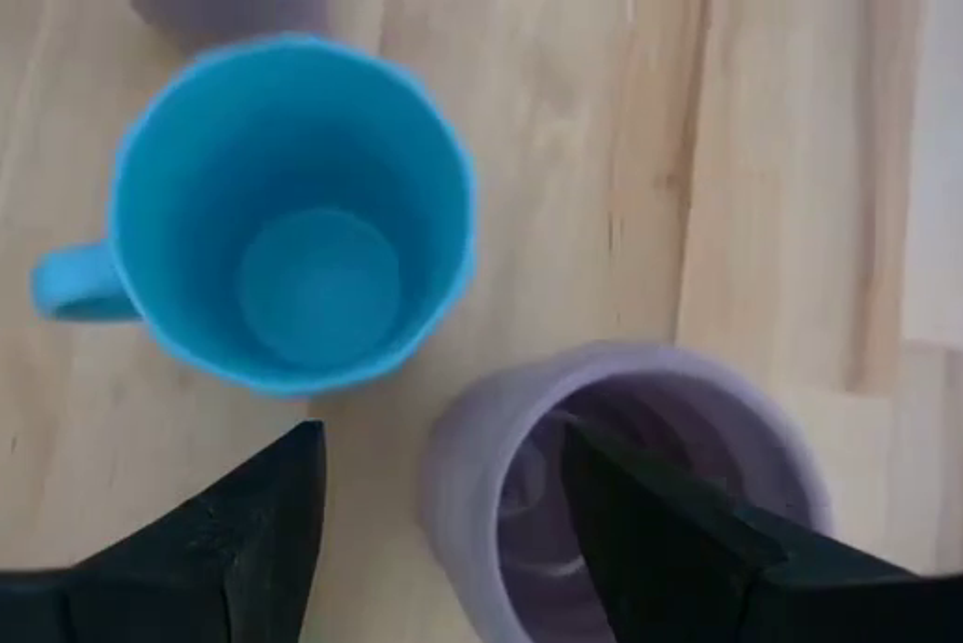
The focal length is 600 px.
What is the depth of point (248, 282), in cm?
23.5
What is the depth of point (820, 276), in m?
0.24
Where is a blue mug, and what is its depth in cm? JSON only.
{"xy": [284, 254], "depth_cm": 23.7}
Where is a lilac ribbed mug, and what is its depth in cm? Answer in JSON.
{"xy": [649, 392], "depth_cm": 15.2}
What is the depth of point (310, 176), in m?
0.21
